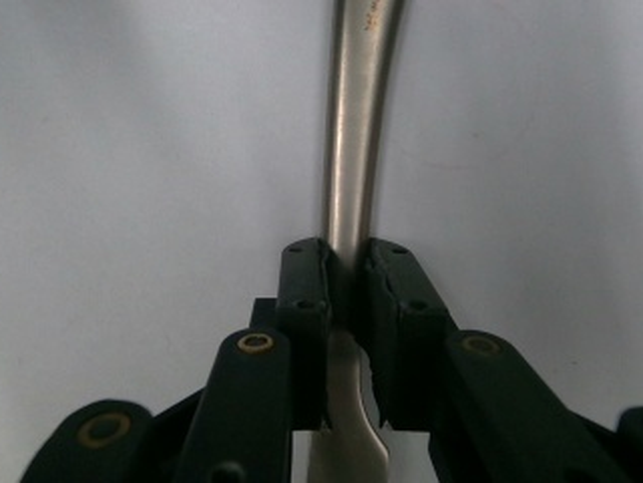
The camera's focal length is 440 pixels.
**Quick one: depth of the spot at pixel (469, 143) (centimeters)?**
10.4 cm

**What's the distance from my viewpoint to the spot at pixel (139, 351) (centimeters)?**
10.7 cm

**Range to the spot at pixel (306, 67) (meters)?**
0.100 m

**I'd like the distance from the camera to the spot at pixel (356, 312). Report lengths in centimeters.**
9.1 cm

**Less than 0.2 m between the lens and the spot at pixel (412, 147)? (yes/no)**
yes

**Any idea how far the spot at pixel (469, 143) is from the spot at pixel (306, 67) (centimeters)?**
4.2 cm

